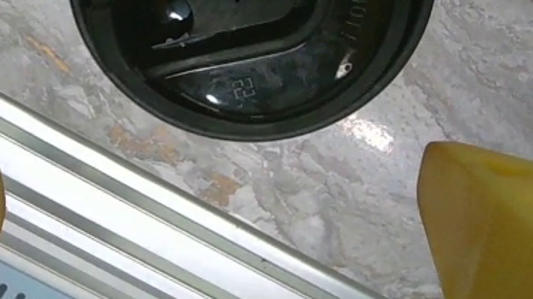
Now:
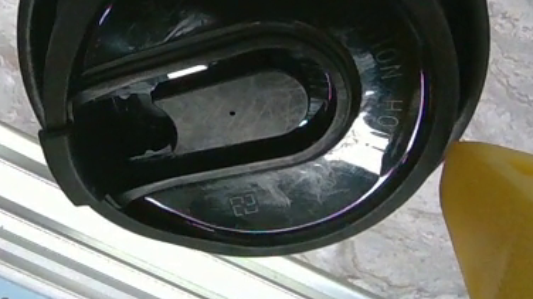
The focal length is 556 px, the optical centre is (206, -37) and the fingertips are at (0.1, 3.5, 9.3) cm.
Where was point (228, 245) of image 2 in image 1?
[231, 125]
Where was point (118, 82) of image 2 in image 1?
out of view
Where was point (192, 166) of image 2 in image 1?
[203, 49]
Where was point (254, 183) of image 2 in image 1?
[252, 68]
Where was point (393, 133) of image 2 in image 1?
[361, 24]
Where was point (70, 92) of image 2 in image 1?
out of view
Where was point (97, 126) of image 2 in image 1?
[130, 13]
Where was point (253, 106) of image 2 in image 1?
out of view
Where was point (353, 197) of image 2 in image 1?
[329, 81]
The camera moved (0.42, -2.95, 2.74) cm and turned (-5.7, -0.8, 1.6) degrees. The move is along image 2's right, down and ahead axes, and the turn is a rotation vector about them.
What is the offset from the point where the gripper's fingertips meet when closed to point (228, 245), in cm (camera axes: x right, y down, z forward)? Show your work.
In image 1: (231, 125)
Lens distortion: small
Corrected for the turn = (231, 125) rotated by (5.7, 0.8, -1.6) degrees = (242, 66)
Disparity in y = 66 - 245 = -179 px
Pixels from centre = 66 - (-37) = 103 px
Depth = (focal length * move down - pixels from centre * move ahead) / disparity = (556 * (-2.95) - 103 * 2.74) / (-179) = (-1640.2 - 282.22) / (-179) = -1922.42 / (-179) = 10.7 cm
Right of the camera = (x - centre x) * depth / focal length = (228 - 206) * 10.7 / 556 = 0.4 cm
Down from the camera = (y - centre y) * depth / focal length = (245 - (-37)) * 10.7 / 556 = 5.4 cm
Offset = (right, down, depth) - fingertips = (0.4, 5.4, 10.7) - (0.1, 3.5, 9.3) = (0.3, 1.9, 1.4) cm
Between the fingers? no
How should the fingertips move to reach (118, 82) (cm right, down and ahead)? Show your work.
In image 1: out of view, so can't triangulate
Depth by eye: about 8.8 cm
Right of the camera = (x - centre x) * depth / focal length = (118 - 206) * 8.8 / 556 = -1.4 cm
Down from the camera = (y - centre y) * depth / focal length = (82 - (-37)) * 8.8 / 556 = 1.9 cm
Offset = (right, down, depth) - fingertips = (-1.4, 1.9, 8.8) - (0.1, 3.5, 9.3) = (-1.5, -1.6, -0.5) cm
Between the fingers? maybe
